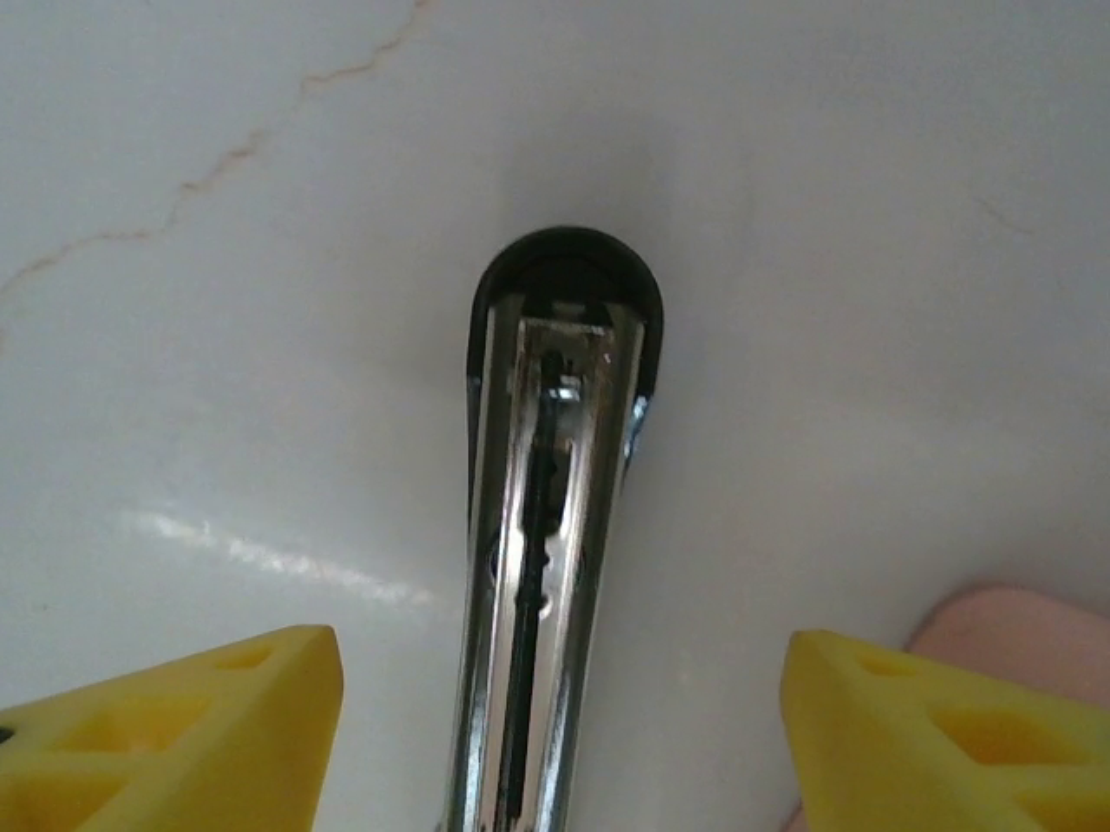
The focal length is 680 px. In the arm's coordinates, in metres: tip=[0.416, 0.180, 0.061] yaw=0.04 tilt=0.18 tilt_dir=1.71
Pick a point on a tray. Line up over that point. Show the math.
Tray: at (1024, 633)
Going straight down, the gripper lands at: (562, 597)
Error right in the picture ≈ 0.091 m
Error up in the picture ≈ -0.020 m
Picture right, in the arm's axes = (cos(yaw), sin(yaw)) = (cos(0.04), sin(0.04)) = (0.999, 0.040)
Picture up, in the arm's axes = (-sin(yaw), cos(yaw)) = (-0.040, 0.999)
Move = error right × picture right + error up × picture up = 0.091 × (0.999, 0.040) + (-0.020) × (-0.040, 0.999) = (0.092, -0.016) m
New position = tip + move = (0.416, 0.180) + (0.092, -0.016) = (0.508, 0.164) m
Distance to move = √(0.092² + (-0.016)²) = 0.093 m
Lined up before moving (within 0.02 m)? 0.093 ≥ 0.02, so no
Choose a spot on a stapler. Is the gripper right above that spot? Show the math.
Stapler: at (555, 451)
Going straight down, the gripper lands at: (562, 597)
Error right in the picture ≈ -0.001 m
Error up in the picture ≈ 0.025 m
Picture right, in the arm's axes = (cos(yaw), sin(yaw)) = (cos(0.04), sin(0.04)) = (0.999, 0.040)
Picture up, in the arm's axes = (-sin(yaw), cos(yaw)) = (-0.040, 0.999)
Move = error right × picture right + error up × picture up = -0.001 × (0.999, 0.040) + 0.025 × (-0.040, 0.999) = (-0.002, 0.025) m
New position = tip + move = (0.416, 0.180) + (-0.002, 0.025) = (0.414, 0.205) m
Distance to move = √((-0.002)² + 0.025²) = 0.025 m
Lined up (within 0.02 m)? 0.025 ≥ 0.02, so no
